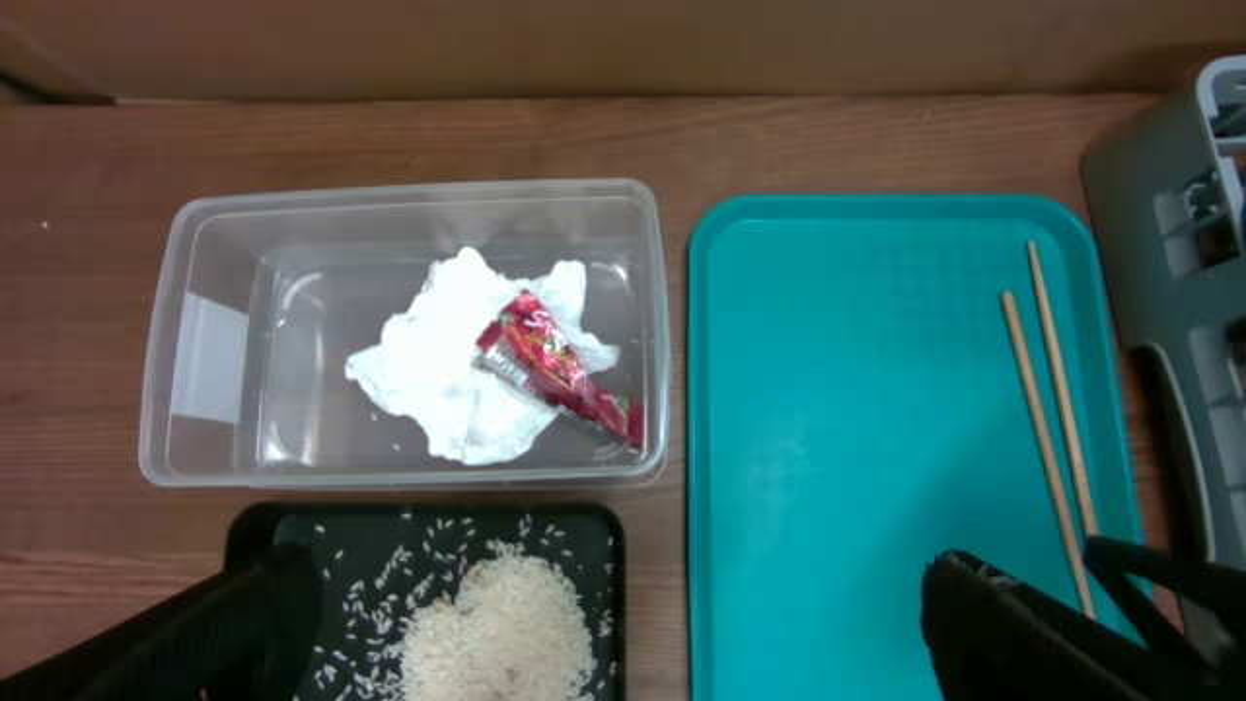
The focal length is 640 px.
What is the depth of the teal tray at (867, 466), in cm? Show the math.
Physical size ≈ 30.4 cm
Edge pixels: (689, 450), (1125, 446)
Apparent size = √((1125 − 689)² + (450 − 446)²) = 436 px
Depth = focal length × physical size / apparent size = 640 × 30.4 / 436 = 44.6 cm
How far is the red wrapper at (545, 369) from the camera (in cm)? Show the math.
Physical size ≈ 11.3 cm
Edge pixels: (497, 321), (612, 435)
Apparent size = √((612 − 497)² + (435 − 321)²) = 162 px
Depth = focal length × physical size / apparent size = 640 × 11.3 / 162 = 44.6 cm
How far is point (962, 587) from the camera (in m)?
0.086
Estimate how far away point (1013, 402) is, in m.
0.460
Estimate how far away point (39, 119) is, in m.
0.550
